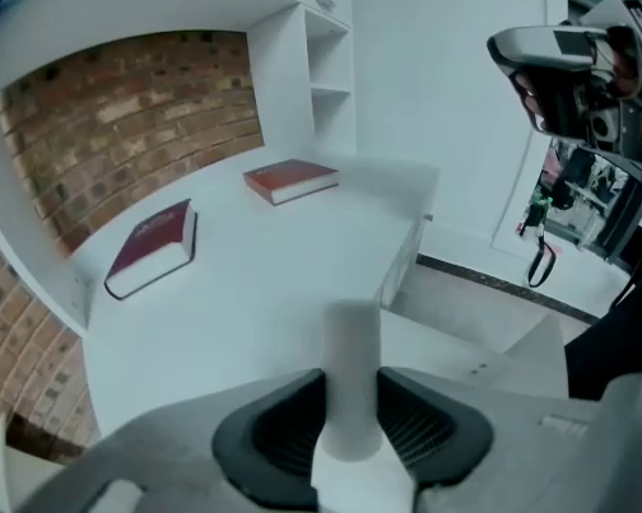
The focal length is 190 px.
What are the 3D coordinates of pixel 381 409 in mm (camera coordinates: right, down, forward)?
(32, 87, 86)

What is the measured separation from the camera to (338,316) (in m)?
0.10

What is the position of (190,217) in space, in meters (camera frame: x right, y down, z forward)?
(-0.270, -0.084, 0.362)

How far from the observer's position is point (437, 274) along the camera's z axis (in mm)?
1137

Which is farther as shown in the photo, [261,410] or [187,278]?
[187,278]

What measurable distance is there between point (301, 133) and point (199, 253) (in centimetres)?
47.4

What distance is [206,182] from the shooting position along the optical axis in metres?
0.54

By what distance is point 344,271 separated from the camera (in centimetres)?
22.3

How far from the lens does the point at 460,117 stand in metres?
0.60

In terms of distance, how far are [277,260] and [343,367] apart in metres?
0.18

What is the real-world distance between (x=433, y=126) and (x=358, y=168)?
512 mm

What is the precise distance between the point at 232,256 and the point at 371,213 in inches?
9.38

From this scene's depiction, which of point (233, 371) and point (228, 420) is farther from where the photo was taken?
point (233, 371)

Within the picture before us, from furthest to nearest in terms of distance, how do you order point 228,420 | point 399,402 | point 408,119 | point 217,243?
point 408,119 → point 217,243 → point 399,402 → point 228,420

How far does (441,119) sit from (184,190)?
100.9cm

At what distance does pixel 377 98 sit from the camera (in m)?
0.74

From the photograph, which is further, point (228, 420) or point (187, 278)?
point (187, 278)

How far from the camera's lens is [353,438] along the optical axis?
86 mm

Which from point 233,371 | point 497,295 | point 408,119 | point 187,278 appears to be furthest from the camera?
point 497,295

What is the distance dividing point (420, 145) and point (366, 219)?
769 millimetres

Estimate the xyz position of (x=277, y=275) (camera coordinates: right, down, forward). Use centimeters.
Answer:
(-5.4, 2.3, 23.4)

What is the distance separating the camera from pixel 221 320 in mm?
192

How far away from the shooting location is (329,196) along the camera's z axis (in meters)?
0.40
